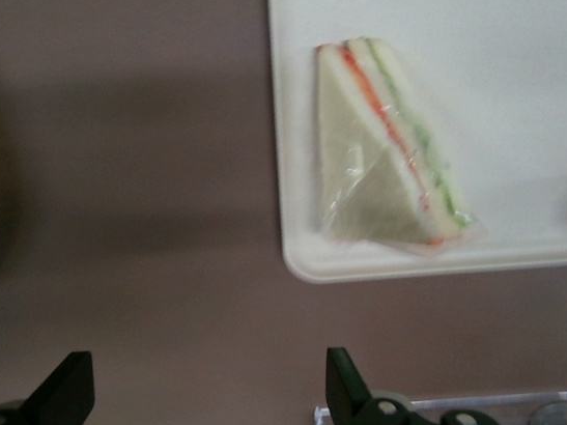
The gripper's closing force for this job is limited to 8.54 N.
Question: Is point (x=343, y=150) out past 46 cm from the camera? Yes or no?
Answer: No.

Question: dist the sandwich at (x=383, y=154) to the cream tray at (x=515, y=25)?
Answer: About 12.5 cm.

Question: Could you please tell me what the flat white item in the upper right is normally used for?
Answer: Holding or carrying food

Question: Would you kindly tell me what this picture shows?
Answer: It shows a wrapped triangular sandwich on a white tray, seen from above a brownish surface with black gripper fingers at the bottom edge.

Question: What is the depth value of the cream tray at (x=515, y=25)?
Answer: 28.7 cm.

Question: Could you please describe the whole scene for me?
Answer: A triangular sandwich in clear wrapping, with red and green layers of filling, rests on a white tray at the upper right. The tray is on a plain brownish surface, and part of a clear plastic object shows at the lower right. Two black gripper fingers are visible along the bottom edge.

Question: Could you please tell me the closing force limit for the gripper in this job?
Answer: 8.54 N

